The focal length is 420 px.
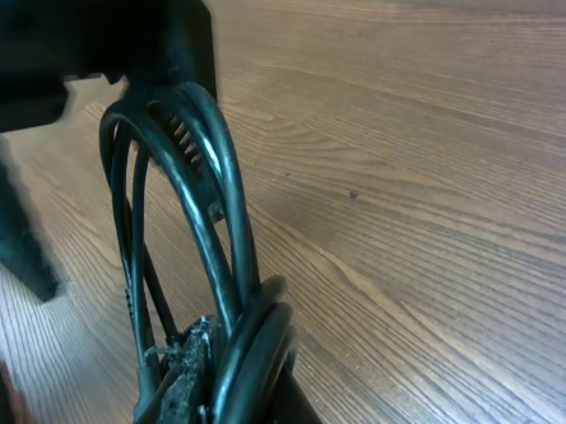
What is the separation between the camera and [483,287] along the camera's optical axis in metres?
0.349

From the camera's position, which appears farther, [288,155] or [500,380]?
[288,155]

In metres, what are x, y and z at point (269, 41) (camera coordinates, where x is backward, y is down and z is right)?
(-0.691, -0.285, -0.024)

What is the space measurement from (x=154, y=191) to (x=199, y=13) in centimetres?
45.8

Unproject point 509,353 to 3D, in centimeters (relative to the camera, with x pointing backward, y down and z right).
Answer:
(-31.7, 10.4, 16.4)

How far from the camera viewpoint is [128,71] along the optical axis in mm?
155

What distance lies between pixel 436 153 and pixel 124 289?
38.8 cm

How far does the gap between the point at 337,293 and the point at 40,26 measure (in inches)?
12.82

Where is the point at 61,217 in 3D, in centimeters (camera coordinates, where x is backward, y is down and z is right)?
(-63.0, 0.8, -35.5)

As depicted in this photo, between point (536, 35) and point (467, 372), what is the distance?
0.384 metres

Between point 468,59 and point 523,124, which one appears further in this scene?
point 468,59

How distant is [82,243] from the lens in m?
0.572

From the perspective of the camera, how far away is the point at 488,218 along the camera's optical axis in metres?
0.381

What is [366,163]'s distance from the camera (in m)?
0.467

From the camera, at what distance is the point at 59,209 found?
0.646m

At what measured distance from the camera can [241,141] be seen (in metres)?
0.567

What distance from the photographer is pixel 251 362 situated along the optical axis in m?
0.070

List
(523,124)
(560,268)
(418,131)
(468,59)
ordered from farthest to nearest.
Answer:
(468,59)
(418,131)
(523,124)
(560,268)

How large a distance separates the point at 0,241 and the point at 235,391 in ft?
0.268

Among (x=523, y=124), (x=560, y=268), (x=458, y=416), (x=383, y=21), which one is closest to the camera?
(x=458, y=416)

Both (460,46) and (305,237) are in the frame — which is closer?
(305,237)

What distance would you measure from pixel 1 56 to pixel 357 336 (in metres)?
0.324

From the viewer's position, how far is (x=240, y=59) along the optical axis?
0.695 meters
